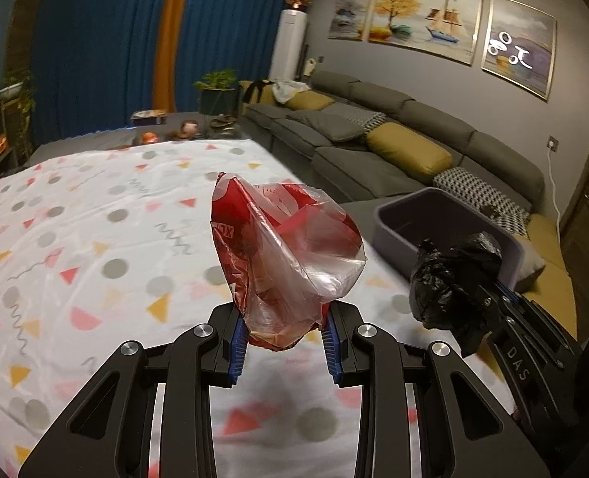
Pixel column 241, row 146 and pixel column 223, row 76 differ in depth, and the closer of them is pixel column 241, row 146.
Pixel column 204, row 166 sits 44 centimeters from the camera.
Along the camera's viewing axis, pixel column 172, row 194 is 35 centimeters out.
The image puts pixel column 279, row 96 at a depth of 236 centimeters.
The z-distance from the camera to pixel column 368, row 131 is 177 centimeters.
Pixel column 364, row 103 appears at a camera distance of 204 centimeters.
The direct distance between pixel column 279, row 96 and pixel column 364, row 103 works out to 92 centimeters.
